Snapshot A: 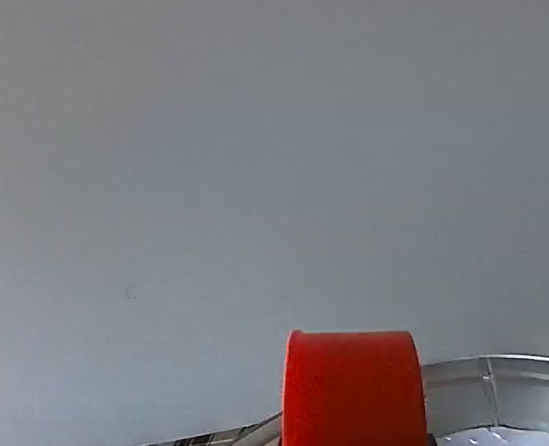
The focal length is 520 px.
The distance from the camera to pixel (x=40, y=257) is 17.6 inches.
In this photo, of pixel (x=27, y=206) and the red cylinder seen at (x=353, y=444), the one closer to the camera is the red cylinder seen at (x=353, y=444).
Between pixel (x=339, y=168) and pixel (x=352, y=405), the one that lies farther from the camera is pixel (x=339, y=168).
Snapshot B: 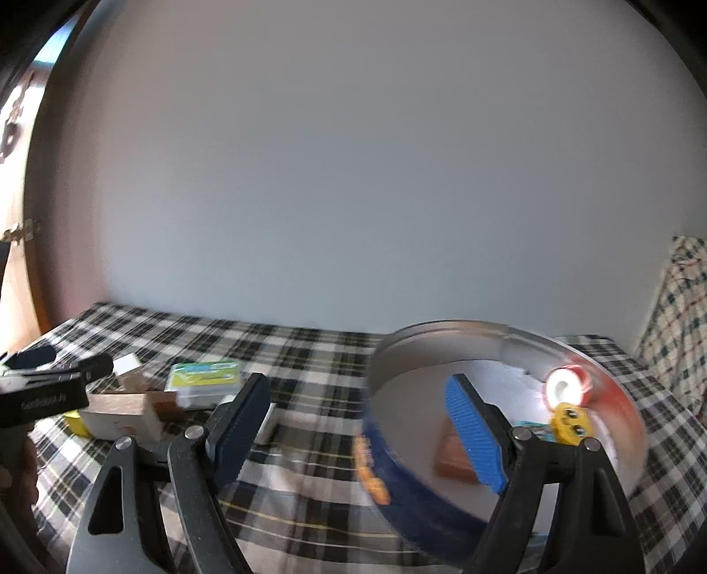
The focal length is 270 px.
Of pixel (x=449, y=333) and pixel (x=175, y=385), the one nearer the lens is pixel (x=175, y=385).
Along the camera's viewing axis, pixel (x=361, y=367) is 12.7 inches out.
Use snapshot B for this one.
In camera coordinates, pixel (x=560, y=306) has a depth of 15.4 inches.
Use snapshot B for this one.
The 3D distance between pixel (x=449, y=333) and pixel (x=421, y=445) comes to 5.7 inches.
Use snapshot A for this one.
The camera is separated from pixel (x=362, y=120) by 14.1 inches.
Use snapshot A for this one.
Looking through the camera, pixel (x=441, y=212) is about 14.1 inches away.
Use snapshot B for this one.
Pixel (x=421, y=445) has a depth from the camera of 7.9 inches.
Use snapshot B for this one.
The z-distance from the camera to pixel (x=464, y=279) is 15.1 inches.
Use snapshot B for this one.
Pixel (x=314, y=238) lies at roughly 14.7 inches from the camera.
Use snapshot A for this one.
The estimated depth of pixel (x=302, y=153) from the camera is 14.7 inches.
